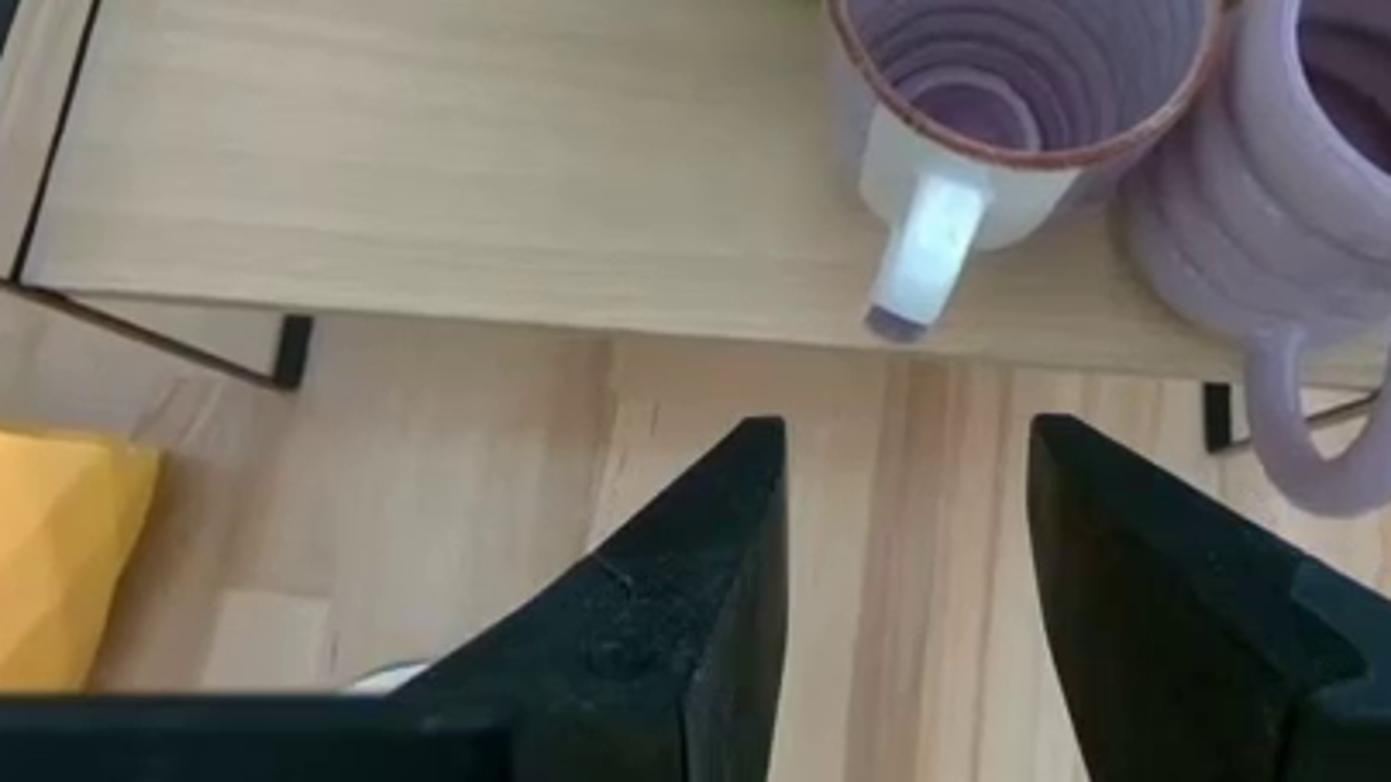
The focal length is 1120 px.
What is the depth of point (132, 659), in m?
0.42
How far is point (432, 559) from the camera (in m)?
0.43
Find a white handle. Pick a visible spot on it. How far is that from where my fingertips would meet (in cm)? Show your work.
Where the fingertips would meet: pixel (924, 450), depth ≈ 10.9 cm
White handle: pixel (934, 235), depth ≈ 24.3 cm
Forward = object depth - fingertip depth = 24.3 - 10.9 = 13.4 cm
Right of the fingertips ≈ 1.5 cm
Down from the fingertips ≈ -2.4 cm
Straight-line distance = √(forward² + right² + down²) = √(13.4² + 1.5² + (-2.4)²) = 13.7 cm
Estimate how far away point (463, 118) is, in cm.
33.4
